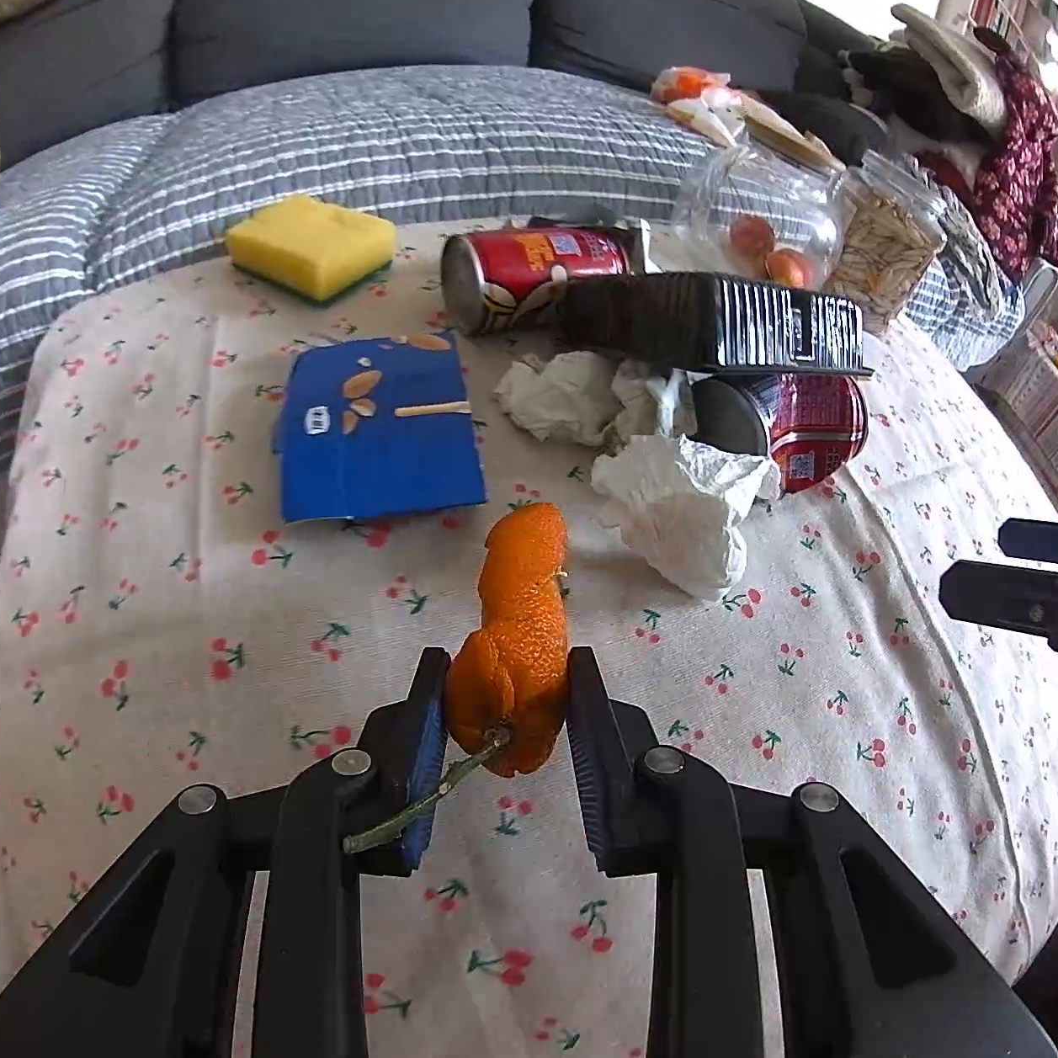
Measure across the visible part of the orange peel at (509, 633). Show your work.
Actual size ≈ 6.5 cm
Endpoints: (501, 777), (516, 509)
Apparent size = √((516 - 501)² + (777 - 509)²) = 268 px
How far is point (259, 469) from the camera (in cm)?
18.1
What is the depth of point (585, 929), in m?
0.114
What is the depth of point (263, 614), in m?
0.152
